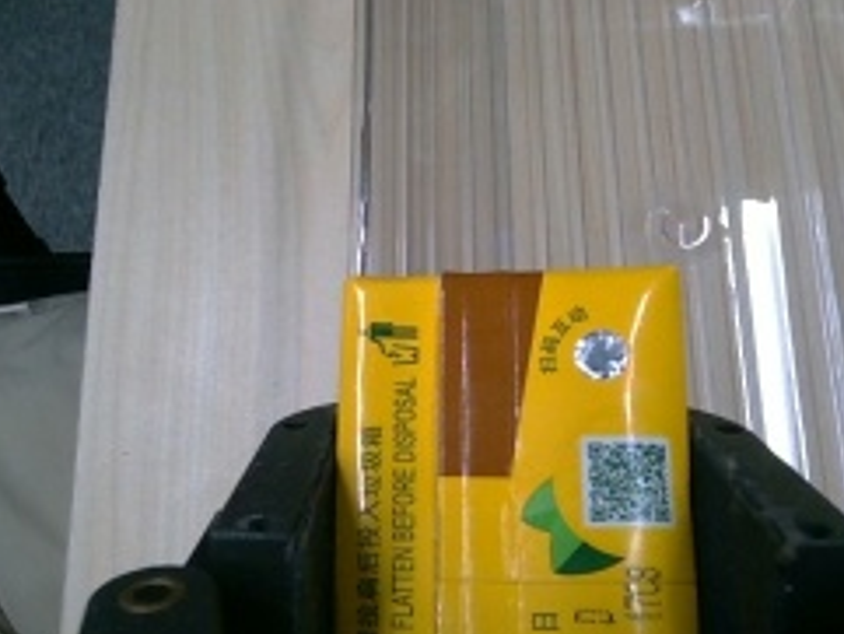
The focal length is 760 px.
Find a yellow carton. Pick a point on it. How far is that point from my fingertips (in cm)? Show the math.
Where the fingertips would meet: at (486, 464), depth: about 11.2 cm
Yellow carton: at (516, 590), depth: about 6.9 cm
Forward = object depth - fingertip depth = 6.9 - 11.2 = -4.3 cm
Right of the fingertips: about -0.1 cm
Down from the fingertips: about 0.8 cm
Total distance = sqrt(forward^2 + right^2 + down^2) = sqrt((-4.3)^2 + (-0.1)^2 + 0.8^2) = 4.4 cm
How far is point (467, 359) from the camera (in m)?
0.075
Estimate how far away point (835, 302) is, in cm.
20.2
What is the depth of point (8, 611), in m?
0.289
